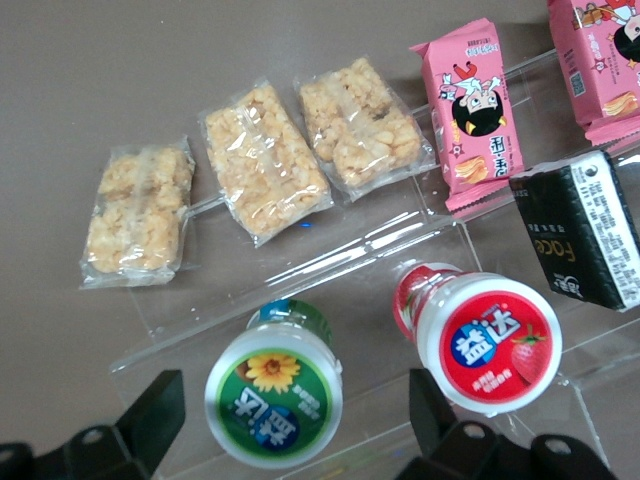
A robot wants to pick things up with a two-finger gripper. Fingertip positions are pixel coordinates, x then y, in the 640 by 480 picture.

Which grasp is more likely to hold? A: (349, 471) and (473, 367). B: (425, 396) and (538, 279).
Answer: B

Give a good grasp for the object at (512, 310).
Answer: [[424, 393], [511, 259]]

